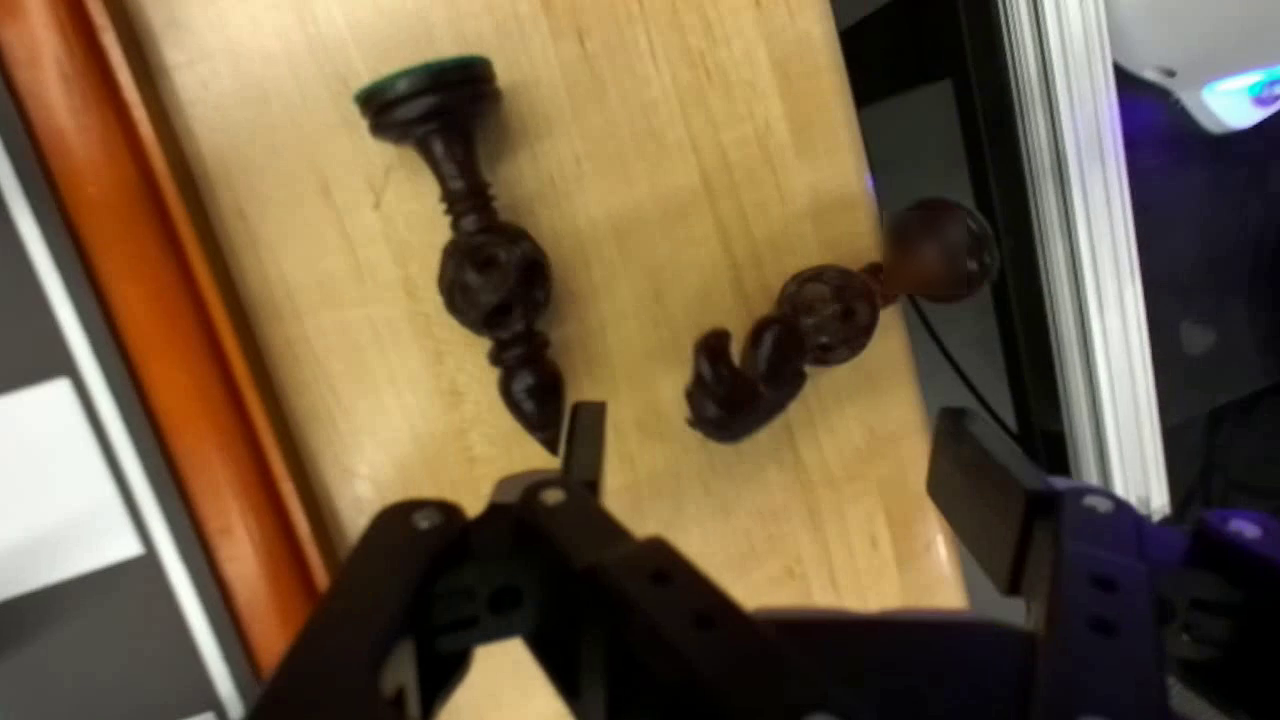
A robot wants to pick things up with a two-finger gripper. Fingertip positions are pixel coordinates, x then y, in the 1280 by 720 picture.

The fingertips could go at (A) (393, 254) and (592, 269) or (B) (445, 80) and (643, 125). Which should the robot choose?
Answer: A

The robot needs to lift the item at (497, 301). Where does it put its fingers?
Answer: [[392, 297], [584, 231]]

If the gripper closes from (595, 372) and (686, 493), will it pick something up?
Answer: No

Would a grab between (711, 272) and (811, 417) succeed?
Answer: Yes

